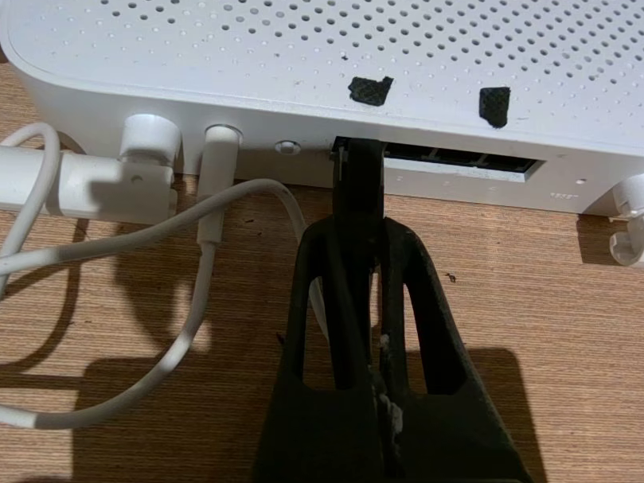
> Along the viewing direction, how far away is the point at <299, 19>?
Close to 0.126 m.
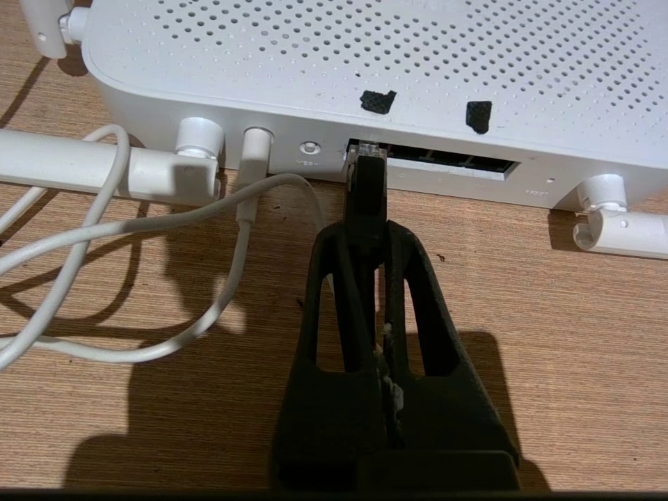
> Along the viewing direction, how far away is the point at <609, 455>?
Close to 0.141 m.
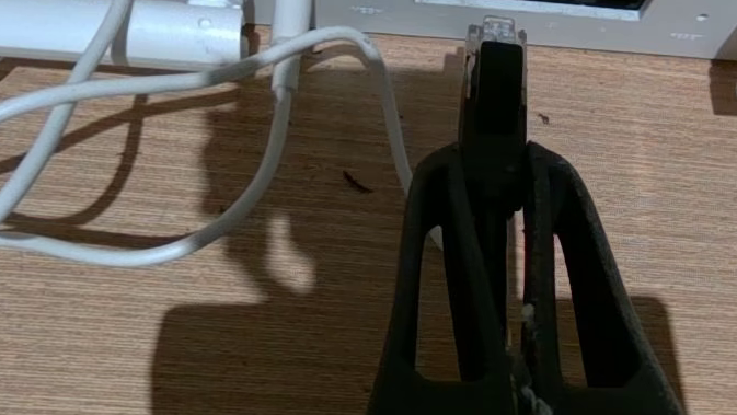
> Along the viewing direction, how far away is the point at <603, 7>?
Close to 0.165 m.
